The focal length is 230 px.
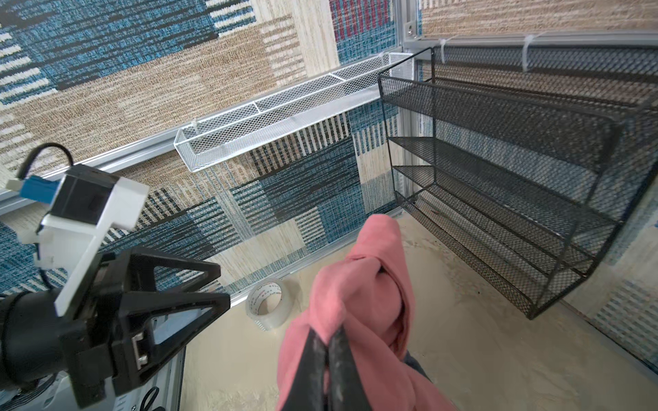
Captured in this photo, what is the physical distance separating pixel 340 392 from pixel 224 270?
649mm

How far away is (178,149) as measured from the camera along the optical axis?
1.172 ft

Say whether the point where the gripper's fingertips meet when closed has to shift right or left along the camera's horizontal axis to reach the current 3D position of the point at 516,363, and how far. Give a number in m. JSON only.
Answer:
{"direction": "right", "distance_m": 0.307}

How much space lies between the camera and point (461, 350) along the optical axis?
1.313 ft

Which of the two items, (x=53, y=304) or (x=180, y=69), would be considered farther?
(x=180, y=69)

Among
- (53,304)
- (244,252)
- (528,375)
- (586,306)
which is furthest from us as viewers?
(244,252)

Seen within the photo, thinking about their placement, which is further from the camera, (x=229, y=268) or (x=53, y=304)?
(x=229, y=268)

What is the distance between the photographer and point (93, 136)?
398 millimetres

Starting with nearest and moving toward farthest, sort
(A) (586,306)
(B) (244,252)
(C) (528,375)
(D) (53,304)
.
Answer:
(D) (53,304)
(C) (528,375)
(A) (586,306)
(B) (244,252)

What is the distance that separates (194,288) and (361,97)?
0.407 m

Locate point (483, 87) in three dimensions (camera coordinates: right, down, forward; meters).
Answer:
(0.256, -0.175, 0.375)

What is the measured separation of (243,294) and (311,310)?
0.661 meters

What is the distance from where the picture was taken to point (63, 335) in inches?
5.55

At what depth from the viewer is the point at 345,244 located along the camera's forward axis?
0.653 m

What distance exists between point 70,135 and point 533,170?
77.9cm

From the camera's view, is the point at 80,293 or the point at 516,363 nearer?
the point at 80,293

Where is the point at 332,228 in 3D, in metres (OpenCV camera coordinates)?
(0.021, 0.073, 0.705)

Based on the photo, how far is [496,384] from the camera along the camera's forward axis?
358 millimetres

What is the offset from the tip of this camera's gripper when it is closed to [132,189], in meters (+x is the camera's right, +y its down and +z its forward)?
(-0.139, -0.059, 0.074)

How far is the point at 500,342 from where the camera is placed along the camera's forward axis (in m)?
0.395

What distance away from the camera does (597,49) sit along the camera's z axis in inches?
9.49

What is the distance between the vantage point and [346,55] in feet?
1.600

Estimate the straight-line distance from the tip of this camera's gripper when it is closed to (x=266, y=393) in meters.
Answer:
0.452

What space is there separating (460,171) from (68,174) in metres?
0.604

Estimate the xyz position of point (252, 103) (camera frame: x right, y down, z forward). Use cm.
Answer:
(-13.6, -17.3, 43.1)

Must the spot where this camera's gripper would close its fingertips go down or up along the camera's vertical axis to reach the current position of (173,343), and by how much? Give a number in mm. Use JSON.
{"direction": "down", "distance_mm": 59}

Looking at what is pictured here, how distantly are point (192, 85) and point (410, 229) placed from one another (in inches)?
22.81
